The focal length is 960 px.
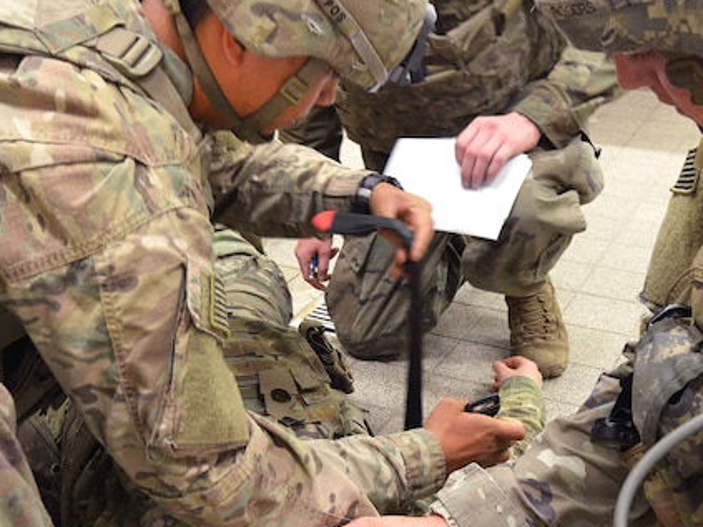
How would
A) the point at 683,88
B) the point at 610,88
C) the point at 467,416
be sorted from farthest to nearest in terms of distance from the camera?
1. the point at 610,88
2. the point at 467,416
3. the point at 683,88

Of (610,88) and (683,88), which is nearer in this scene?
(683,88)

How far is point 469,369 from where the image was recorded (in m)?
3.06

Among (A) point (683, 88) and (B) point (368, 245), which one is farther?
(B) point (368, 245)

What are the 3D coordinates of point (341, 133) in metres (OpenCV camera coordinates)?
(-0.03, -0.47, 3.63)

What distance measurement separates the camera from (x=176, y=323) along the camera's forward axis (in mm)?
1515

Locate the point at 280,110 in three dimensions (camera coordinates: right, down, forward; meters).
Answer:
(-0.13, -0.27, 1.81)

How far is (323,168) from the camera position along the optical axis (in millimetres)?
2458

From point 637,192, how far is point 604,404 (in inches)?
114

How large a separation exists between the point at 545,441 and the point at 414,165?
131 centimetres

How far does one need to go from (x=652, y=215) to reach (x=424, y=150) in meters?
1.64

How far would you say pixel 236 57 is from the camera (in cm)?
173

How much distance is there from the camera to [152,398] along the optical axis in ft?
4.96

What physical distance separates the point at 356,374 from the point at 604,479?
1.47 metres

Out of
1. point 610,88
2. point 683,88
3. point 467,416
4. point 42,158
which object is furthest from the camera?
point 610,88

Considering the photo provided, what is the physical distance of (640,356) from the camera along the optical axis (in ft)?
5.06

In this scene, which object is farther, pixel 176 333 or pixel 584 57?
pixel 584 57

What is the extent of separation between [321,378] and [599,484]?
33.1 inches

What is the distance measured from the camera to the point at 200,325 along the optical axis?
1534 millimetres

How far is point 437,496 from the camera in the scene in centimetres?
180

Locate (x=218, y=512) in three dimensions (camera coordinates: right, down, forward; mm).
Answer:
(-224, 422, 1596)

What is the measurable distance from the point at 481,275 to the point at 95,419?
65.8 inches

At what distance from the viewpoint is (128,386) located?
1.51 metres
